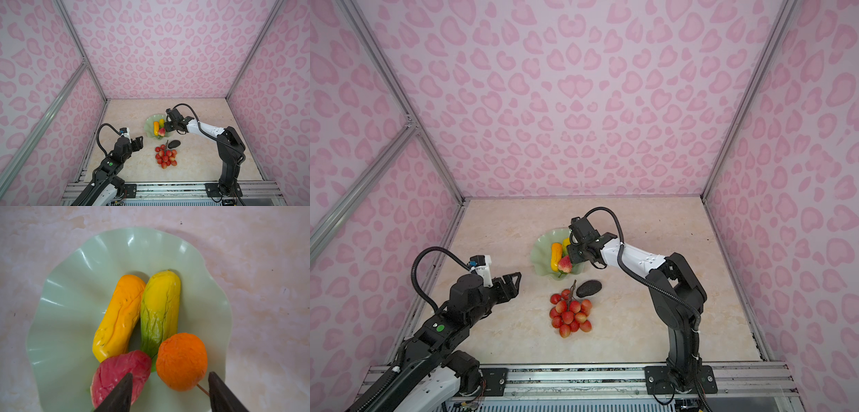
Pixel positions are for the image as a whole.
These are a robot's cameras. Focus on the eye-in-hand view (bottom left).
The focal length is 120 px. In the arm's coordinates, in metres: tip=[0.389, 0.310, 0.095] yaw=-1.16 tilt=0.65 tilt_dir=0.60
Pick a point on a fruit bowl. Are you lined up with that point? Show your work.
Fruit bowl: at (129, 241)
Spot straight below the gripper: (169, 376)
Gap right in the image: about -0.054 m
Gap up in the image: about 0.140 m
Image right, in the arm's axes = (cos(yaw), sin(yaw)) = (cos(-1.16), sin(-1.16)) = (0.399, -0.917)
Image up, in the arm's axes = (-sin(yaw), cos(yaw)) = (0.917, 0.399)
Move = gap right * image right + gap up * image up = -0.054 * (0.399, -0.917) + 0.140 * (0.917, 0.399) = (0.107, 0.105) m
Goal = tip + move = (0.389, 0.310) + (0.107, 0.105) = (0.496, 0.415) m
Distance to move = sqrt(0.107^2 + 0.105^2) = 0.150 m
Lined up (within 0.02 m)? 0.150 >= 0.02, so no
